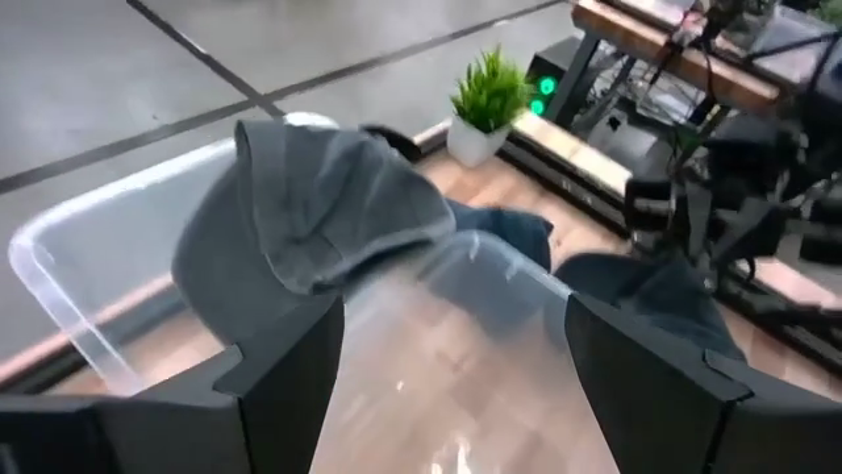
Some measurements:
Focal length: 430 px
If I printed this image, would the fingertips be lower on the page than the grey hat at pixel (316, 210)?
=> yes
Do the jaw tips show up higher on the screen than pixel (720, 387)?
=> yes
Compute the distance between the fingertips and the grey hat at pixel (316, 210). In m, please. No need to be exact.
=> 0.30
